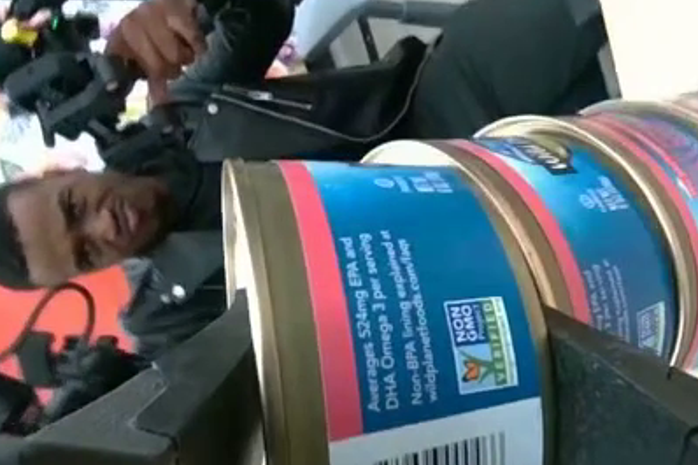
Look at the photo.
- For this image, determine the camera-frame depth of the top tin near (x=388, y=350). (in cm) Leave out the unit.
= 8
